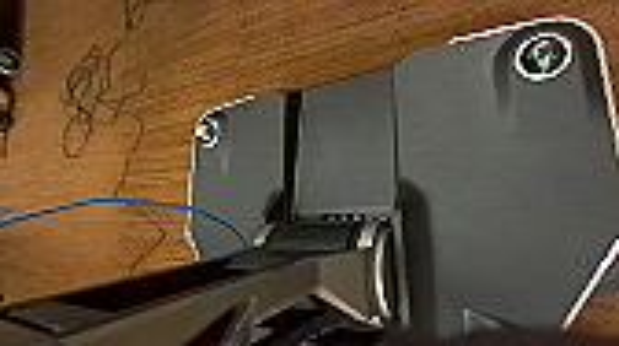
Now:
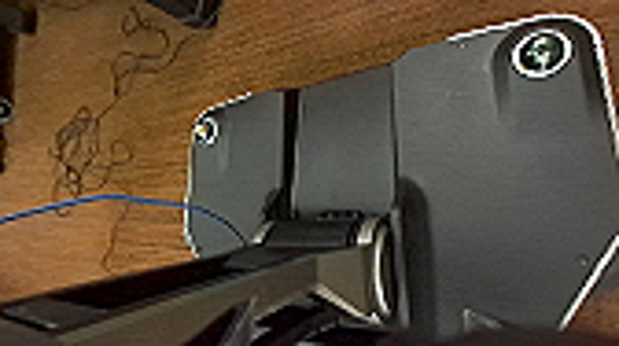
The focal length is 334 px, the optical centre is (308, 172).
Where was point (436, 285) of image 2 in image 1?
[437, 287]
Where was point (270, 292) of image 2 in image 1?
[271, 294]
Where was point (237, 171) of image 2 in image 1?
[239, 173]
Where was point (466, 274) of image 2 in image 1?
[467, 276]
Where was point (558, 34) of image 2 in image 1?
[559, 38]
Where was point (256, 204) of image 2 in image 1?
[257, 207]
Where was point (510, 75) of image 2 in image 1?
[511, 78]
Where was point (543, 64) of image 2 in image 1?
[544, 68]
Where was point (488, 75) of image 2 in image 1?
[489, 78]
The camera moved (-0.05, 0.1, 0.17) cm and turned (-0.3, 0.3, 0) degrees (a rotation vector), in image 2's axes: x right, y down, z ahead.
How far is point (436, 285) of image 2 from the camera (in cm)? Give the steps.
In image 1: (437, 287)
Lens distortion: small
Without the rotation = (437, 287) rotated by (0.3, -0.3, 0) degrees = (435, 285)
Disparity in x = 435 − 436 = -1 px, too small to triangulate
Estimated depth ≈ 39.7 cm
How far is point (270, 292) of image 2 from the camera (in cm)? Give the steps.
In image 1: (271, 294)
Lens distortion: small
Without the rotation = (271, 294) rotated by (0.3, -0.3, 0) degrees = (269, 292)
Disparity in x = 269 − 270 = -1 px, too small to triangulate
Estimated depth ≈ 23.7 cm
